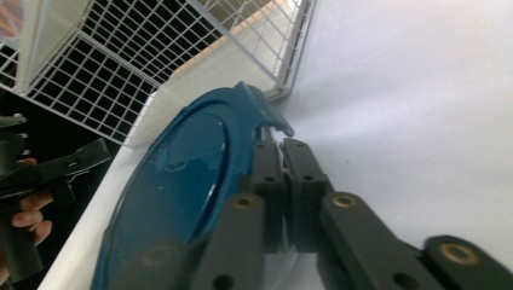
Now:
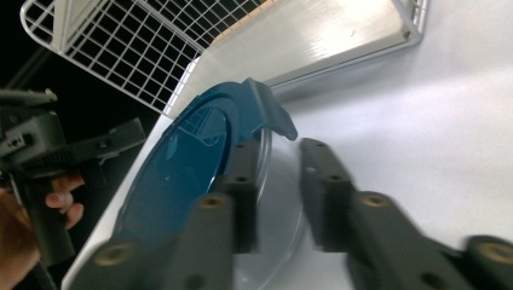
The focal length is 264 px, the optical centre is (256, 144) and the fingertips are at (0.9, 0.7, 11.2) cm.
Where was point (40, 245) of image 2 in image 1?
[8, 263]
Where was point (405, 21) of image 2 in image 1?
[277, 82]
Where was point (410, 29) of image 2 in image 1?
[281, 87]
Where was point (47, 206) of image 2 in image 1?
[14, 225]
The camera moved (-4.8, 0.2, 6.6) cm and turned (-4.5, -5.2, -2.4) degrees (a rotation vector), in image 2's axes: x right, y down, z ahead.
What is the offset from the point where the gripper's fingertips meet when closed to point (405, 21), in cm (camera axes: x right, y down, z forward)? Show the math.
Same point in image 1: (277, 82)
Lens distortion: small
Without the rotation = (277, 82) rotated by (4.5, 5.2, 2.4) degrees = (305, 60)
Shift in x = 305 - 405 = -100 px
Pixels from centre = 305 - 256 = 49 px
Depth = (focal length · move right - pixels from centre · move ahead) / shift = (264 · (-4.8) - 49 · 6.6) / (-100) = (-1267.2 - 323.4) / (-100) = -1590.6 / (-100) = 15.9 cm
Right of the camera ≈ 9.1 cm
Down from the camera ≈ -7.5 cm
From the fingertips = (right, down, depth) - fingertips = (9.1, -7.5, 15.9) - (0.9, 0.7, 11.2) = (8.2, -8.2, 4.7) cm
Between the fingers? no
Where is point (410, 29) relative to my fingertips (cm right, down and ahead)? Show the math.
Same point in image 1: (281, 87)
Lens distortion: small
Without the rotation = (281, 87) rotated by (4.5, 5.2, 2.4) degrees = (309, 66)
Shift in x = 309 - 410 = -101 px
Pixels from centre = 309 - 256 = 53 px
Depth = (focal length · move right - pixels from centre · move ahead) / shift = (264 · (-4.8) - 53 · 6.6) / (-101) = (-1267.2 - 349.8) / (-101) = -1617 / (-101) = 16.0 cm
Right of the camera ≈ 9.5 cm
Down from the camera ≈ -7.1 cm
From the fingertips = (right, down, depth) - fingertips = (9.5, -7.1, 16.0) - (0.9, 0.7, 11.2) = (8.6, -7.8, 4.8) cm
Between the fingers? no
